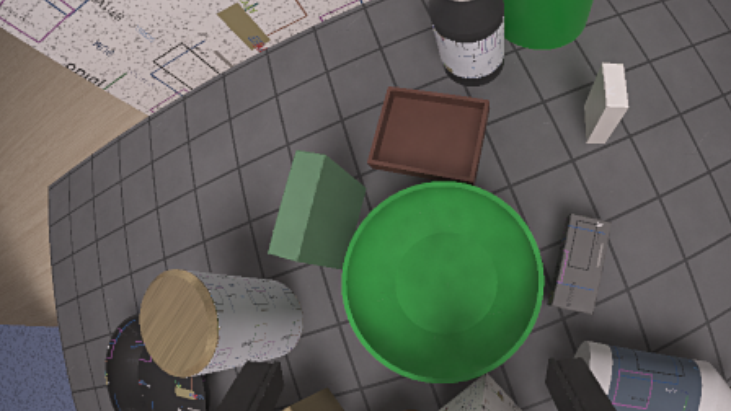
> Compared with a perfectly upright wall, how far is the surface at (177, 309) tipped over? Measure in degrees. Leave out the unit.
90
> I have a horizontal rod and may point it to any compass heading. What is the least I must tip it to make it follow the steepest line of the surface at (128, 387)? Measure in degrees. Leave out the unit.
54
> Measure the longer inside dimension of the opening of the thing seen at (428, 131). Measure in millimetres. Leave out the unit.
77
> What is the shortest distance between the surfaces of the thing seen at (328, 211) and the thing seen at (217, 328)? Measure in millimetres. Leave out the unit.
34
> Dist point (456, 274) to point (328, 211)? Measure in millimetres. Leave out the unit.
104
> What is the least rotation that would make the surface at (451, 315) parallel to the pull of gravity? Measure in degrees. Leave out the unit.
90
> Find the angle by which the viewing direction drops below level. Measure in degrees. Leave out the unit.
69
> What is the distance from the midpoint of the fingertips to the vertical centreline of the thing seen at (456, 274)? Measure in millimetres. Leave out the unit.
35
